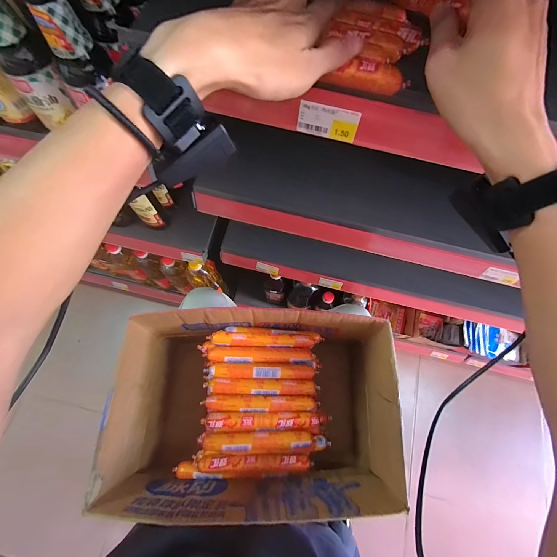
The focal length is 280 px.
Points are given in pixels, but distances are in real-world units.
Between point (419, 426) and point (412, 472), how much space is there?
15.9 cm

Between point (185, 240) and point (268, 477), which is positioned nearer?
point (268, 477)

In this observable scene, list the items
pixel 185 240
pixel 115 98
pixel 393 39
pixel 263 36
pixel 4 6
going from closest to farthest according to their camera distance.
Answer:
pixel 115 98 < pixel 263 36 < pixel 393 39 < pixel 4 6 < pixel 185 240

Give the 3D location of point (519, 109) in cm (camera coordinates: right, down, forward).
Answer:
(16.3, -11.4, 18.5)

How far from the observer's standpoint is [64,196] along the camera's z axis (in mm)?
173

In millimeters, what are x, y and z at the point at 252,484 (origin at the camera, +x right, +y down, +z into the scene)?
(-36, 285, 374)

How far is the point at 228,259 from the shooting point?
2.391 ft

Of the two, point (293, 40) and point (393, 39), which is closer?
point (293, 40)

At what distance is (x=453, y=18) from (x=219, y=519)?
20.29 inches

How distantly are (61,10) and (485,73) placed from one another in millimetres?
387

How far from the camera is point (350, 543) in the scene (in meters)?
0.428

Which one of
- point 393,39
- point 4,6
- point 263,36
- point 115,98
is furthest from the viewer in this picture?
point 4,6

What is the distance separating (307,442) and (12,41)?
0.593 metres

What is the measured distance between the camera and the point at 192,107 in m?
0.189

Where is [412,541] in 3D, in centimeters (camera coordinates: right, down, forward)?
(43.7, 86.0, 86.8)

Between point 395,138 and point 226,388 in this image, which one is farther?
point 226,388

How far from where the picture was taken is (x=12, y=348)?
0.615 ft

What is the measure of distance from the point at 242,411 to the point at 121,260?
0.706 m

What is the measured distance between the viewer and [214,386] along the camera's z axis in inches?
15.27

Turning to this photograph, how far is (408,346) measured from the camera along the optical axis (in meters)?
1.112

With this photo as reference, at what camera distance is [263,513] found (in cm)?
31.0

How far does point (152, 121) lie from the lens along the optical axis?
18.0 centimetres

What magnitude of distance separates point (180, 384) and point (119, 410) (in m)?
0.181
